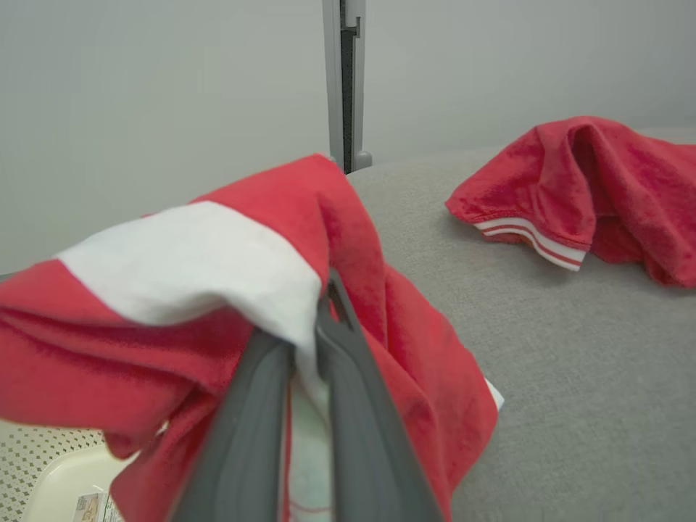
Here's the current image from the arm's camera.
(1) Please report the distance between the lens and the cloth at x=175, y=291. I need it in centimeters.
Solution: ~7.0 centimeters.
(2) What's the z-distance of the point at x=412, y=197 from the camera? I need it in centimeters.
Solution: ~42.3 centimeters.
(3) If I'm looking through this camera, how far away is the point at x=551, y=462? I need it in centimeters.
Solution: ~20.8 centimeters.
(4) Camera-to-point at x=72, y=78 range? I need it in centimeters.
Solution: ~56.4 centimeters.
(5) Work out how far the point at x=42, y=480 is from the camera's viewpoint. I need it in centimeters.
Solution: ~48.3 centimeters.
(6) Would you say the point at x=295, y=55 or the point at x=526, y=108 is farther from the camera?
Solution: The point at x=526, y=108.
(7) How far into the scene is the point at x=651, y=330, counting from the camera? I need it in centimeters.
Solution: ~26.1 centimeters.
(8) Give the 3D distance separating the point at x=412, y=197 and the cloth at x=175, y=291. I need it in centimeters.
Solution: ~37.8 centimeters.
